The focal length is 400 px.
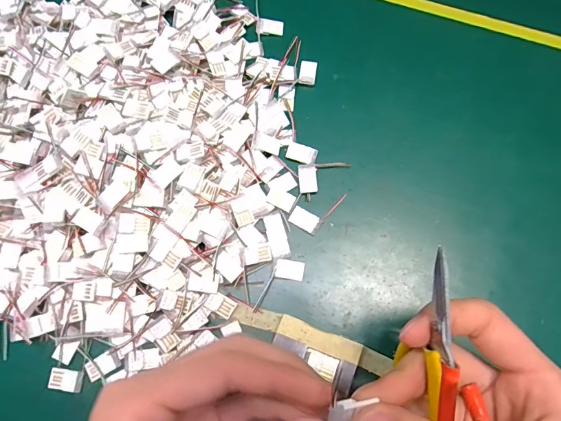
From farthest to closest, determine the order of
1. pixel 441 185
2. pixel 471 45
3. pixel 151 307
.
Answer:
pixel 471 45 → pixel 441 185 → pixel 151 307

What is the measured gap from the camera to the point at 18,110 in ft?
0.843

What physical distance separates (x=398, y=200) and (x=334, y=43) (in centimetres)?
12.9

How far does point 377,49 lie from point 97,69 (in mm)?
198

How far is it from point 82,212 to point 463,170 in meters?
0.242

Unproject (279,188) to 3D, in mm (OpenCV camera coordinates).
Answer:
(-1, -14, 265)

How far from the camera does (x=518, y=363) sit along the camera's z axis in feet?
0.553

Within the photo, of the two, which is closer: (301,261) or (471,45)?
(301,261)

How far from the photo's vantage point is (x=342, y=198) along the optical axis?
0.859ft

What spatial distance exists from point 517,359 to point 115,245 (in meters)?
0.214

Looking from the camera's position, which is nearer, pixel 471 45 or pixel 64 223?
pixel 64 223

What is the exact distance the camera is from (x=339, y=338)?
0.231 meters

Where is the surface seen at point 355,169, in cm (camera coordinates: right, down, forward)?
(5.1, -2.8, 26.9)

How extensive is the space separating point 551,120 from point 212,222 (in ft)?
0.785

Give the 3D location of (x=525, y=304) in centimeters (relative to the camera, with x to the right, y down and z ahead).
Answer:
(14.7, 5.6, 24.0)

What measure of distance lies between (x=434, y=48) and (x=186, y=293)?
24.4cm

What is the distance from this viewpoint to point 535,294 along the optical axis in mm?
242

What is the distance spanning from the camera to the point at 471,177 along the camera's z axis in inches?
10.32

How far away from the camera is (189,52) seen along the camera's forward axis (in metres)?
0.279

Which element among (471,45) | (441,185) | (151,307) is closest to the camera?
(151,307)

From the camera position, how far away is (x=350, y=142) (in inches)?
10.84

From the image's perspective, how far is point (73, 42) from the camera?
0.876 ft

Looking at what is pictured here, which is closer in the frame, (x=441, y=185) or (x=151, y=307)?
(x=151, y=307)
